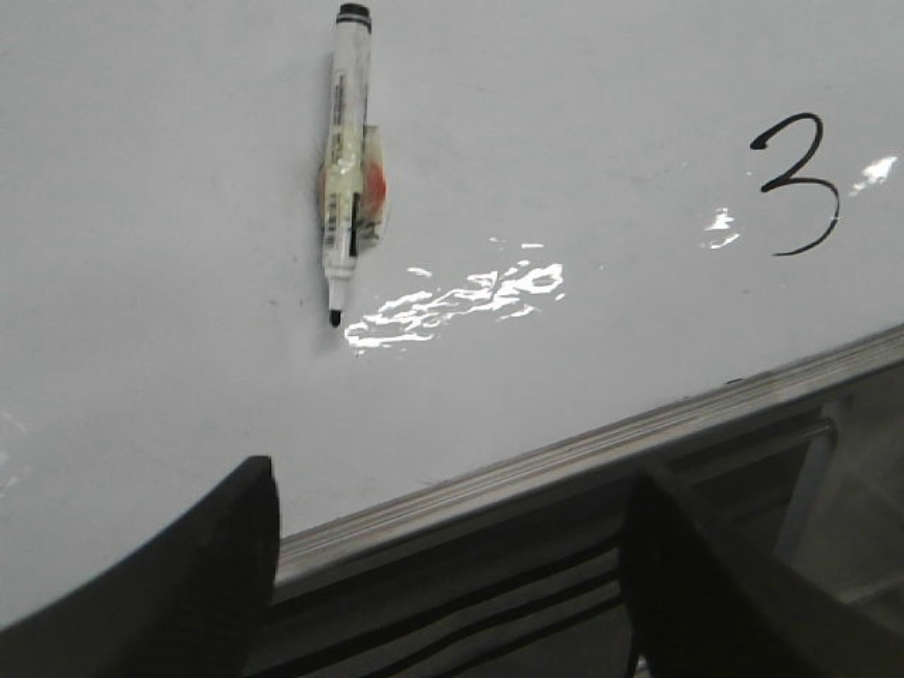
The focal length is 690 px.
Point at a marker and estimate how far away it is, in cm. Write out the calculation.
Pixel: (343, 163)
Edges: (325, 163), (362, 165)
Size in the image = √((362 − 325)² + (165 − 163)²) = 37 px
True size ≈ 1.5 cm
Distance = focal length × true size / size in the image = 690 × 1.5 / 37 = 28.0 cm
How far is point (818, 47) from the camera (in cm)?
36.1
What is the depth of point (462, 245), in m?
0.32
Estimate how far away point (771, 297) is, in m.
0.36
